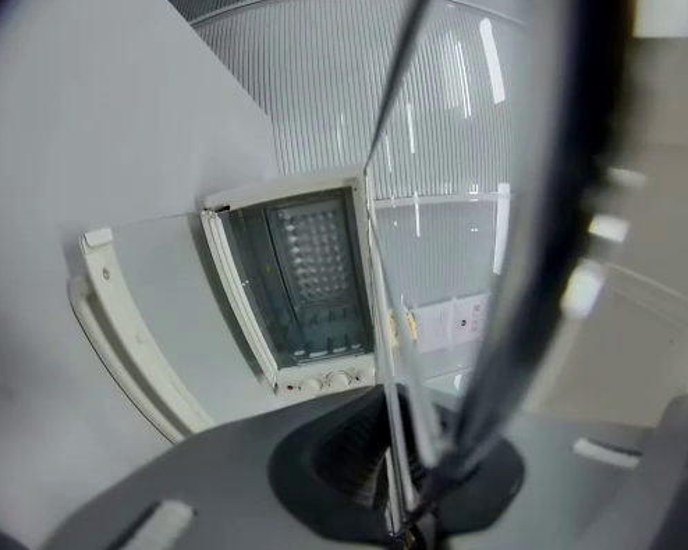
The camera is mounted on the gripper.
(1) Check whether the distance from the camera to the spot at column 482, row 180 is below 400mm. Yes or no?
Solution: No
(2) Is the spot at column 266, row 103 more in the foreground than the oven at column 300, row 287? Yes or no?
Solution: No
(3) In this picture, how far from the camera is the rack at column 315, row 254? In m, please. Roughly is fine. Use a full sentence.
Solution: From the viewpoint of this photo, the rack at column 315, row 254 is 0.57m away.
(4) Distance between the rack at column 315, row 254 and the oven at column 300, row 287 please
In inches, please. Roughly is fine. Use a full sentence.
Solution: Between the rack at column 315, row 254 and the oven at column 300, row 287, the distance is 4in.
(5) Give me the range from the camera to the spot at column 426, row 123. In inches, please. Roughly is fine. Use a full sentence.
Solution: In camera coordinates, the spot at column 426, row 123 has a depth of 29in.
